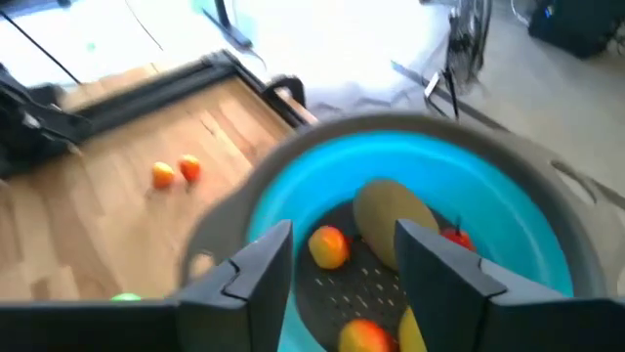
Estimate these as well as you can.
(1) If you rotated this photo by 180 degrees, would the orange fruit at (x=163, y=174) be the higher of the two, compared with the orange-red fruit at (x=328, y=245)?
Solution: no
(2) Someone told to hand over the left one of the orange-red fruit at (x=328, y=245) and the orange fruit at (x=163, y=174), as seen in this photo, gives the orange-red fruit at (x=328, y=245). Was that wrong?
Solution: yes
(3) If a text caption were centered exactly between the orange-red fruit at (x=328, y=245) and the orange fruit at (x=163, y=174), on which side of the caption would the orange-red fruit at (x=328, y=245) be: left or right?
Solution: right
